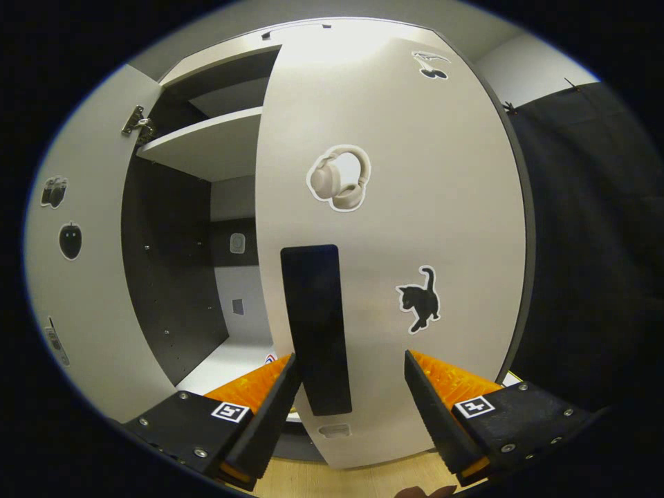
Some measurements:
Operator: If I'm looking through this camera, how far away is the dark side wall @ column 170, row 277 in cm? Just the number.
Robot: 31.6
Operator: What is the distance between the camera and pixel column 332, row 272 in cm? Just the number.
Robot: 13.4
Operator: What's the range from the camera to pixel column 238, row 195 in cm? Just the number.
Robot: 45.3
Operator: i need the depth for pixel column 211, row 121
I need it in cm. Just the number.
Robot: 20.9
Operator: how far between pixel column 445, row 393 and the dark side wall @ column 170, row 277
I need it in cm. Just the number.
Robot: 42.5
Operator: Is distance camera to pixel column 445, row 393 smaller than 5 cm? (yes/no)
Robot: No
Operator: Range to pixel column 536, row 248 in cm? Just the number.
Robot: 14.2
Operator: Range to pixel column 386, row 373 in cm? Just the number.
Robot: 14.5
